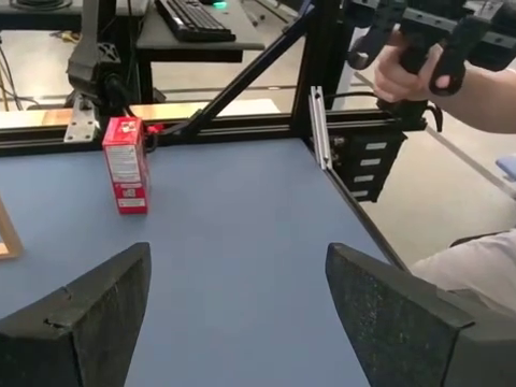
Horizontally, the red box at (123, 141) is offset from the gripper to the left.
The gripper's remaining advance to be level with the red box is 13.0 inches.
